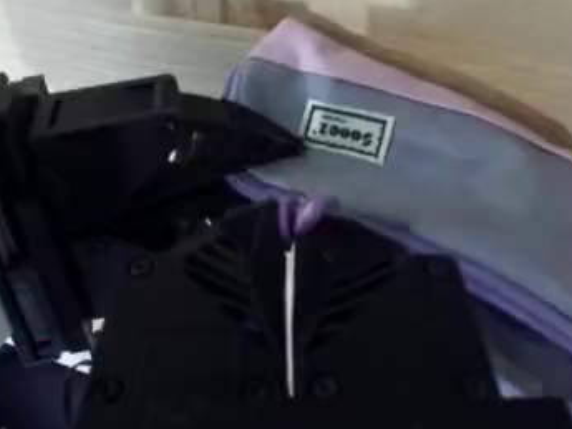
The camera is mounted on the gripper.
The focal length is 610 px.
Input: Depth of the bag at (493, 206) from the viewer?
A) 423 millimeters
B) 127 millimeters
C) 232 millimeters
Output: C)
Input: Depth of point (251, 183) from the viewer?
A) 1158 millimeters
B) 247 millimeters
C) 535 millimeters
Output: B)
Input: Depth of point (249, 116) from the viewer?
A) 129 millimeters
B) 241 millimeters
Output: B)
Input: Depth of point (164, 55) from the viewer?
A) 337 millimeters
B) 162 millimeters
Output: A)
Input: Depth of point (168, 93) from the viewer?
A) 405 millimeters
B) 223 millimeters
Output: B)
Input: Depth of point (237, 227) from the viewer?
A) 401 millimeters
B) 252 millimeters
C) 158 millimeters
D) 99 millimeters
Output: C)
